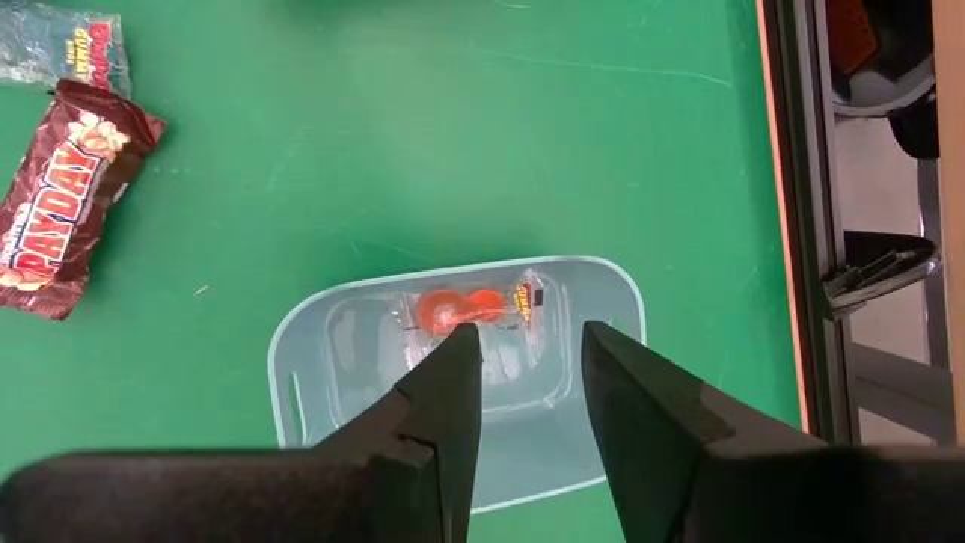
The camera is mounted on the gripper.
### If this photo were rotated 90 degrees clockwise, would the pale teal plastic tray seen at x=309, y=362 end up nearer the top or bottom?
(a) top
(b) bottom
a

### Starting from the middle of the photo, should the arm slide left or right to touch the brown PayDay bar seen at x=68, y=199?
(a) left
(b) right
a

